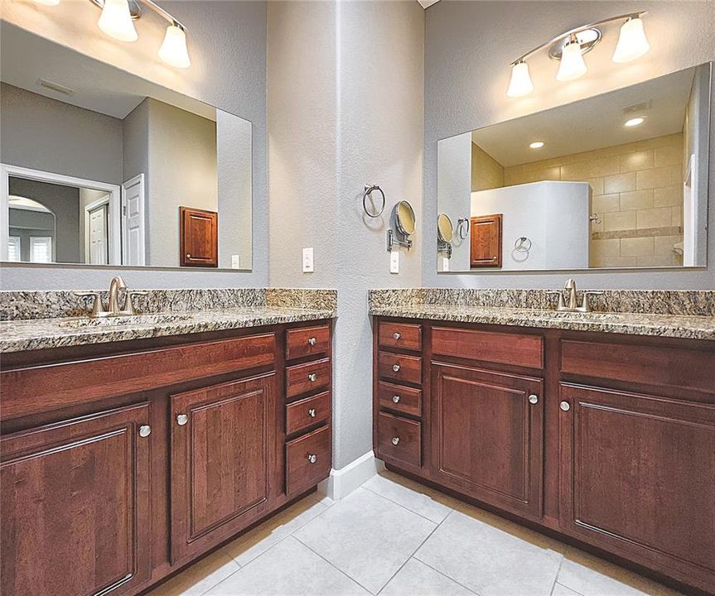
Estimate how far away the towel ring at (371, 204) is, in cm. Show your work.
Edge pixels: (373, 184), (373, 218)
Actual size ≈ 17.8 cm
Size in the image = 218 - 184 = 34 px
Focal length ≈ 370 px
Distance from the camera = focal length * actual size / size in the image = 370 * 17.8 / 34 = 193.7 cm
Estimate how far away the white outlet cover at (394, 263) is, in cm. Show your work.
Edge pixels: (394, 250), (394, 273)
Actual size ≈ 13.4 cm
Size in the image = 273 - 250 = 23 px
Distance from the camera = focal length * actual size / size in the image = 370 * 13.4 / 23 = 215.6 cm
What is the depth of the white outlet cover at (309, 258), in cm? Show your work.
Edge pixels: (308, 247), (308, 273)
Actual size ≈ 13.2 cm
Size in the image = 273 - 247 = 26 px
Distance from the camera = focal length * actual size / size in the image = 370 * 13.2 / 26 = 187.8 cm
